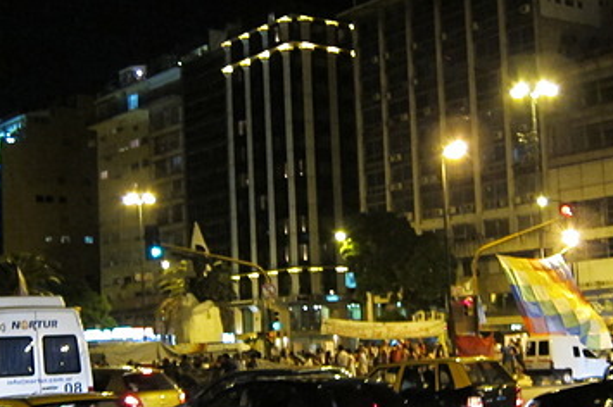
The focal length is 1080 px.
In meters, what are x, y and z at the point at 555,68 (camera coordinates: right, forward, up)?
(14.58, 62.74, 7.93)

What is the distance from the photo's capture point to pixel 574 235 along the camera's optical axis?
37721mm

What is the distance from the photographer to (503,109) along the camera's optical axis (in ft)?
215

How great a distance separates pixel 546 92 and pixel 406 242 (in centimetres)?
3498

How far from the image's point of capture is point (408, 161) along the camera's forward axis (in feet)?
237

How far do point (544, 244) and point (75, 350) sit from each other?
4532 centimetres

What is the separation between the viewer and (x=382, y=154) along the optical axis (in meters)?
74.2

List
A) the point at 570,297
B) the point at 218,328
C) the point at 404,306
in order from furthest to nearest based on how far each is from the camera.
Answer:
the point at 404,306
the point at 218,328
the point at 570,297

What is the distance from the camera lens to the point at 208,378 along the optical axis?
29984mm

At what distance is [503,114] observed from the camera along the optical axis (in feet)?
215

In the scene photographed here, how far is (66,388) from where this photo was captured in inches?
771

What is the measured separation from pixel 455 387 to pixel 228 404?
251 inches

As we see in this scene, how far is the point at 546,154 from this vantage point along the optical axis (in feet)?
203

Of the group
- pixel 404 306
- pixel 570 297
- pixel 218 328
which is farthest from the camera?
pixel 404 306

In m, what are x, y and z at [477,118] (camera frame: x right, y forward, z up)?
(10.71, 67.11, 5.33)

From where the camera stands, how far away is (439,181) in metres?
69.2

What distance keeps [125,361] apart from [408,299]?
29.2m

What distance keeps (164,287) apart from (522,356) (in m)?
43.6

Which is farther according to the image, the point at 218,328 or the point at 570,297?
the point at 218,328

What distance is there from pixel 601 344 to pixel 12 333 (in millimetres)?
22482

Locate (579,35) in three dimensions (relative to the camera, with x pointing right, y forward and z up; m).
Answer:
(16.67, 65.40, 10.26)

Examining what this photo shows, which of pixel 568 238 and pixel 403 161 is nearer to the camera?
pixel 568 238
